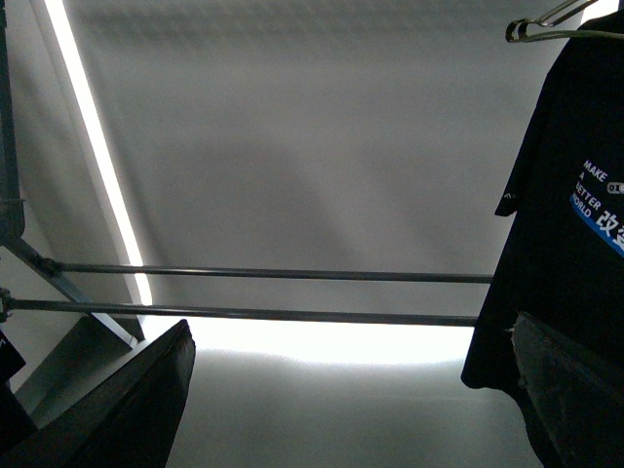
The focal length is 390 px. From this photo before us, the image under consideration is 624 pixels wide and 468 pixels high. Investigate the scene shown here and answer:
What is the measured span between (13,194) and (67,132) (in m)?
0.322

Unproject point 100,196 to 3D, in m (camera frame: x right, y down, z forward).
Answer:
(-0.722, -0.144, 1.316)

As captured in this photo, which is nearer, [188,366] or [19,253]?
[188,366]

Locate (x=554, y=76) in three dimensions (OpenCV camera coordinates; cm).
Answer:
(39.2, -26.4, 62.4)

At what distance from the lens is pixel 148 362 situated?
0.080 m

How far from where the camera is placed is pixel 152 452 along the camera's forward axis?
79 mm

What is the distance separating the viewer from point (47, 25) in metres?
1.031

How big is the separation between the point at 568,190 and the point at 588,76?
0.178 m

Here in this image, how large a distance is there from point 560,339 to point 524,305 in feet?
2.566

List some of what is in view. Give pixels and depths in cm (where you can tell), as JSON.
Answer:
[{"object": "black printed T-shirt", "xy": [555, 243], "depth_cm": 69.0}, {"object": "wire hook", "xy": [545, 24]}]

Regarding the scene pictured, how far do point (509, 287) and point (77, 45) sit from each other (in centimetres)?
128.7

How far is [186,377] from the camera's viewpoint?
0.094 metres

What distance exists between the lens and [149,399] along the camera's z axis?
7.7 cm

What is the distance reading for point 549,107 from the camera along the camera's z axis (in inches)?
25.29

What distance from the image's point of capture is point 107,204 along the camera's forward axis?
133.4 centimetres

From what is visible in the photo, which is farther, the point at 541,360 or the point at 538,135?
the point at 538,135

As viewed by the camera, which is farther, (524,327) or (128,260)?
(128,260)

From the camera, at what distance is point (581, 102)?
59.8 cm
